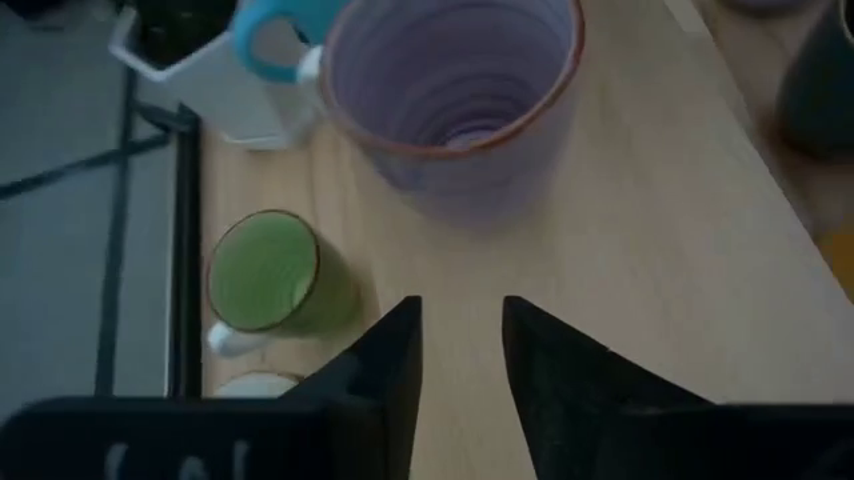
The lateral move that lines the hand up with the green mug at (274, 272) is 117 mm to the left.
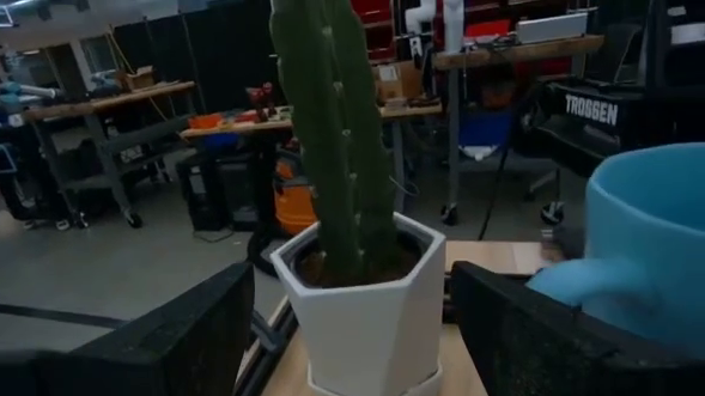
The lateral move that lines the hand up with the blue mug at (651, 254) is 72 mm to the right.
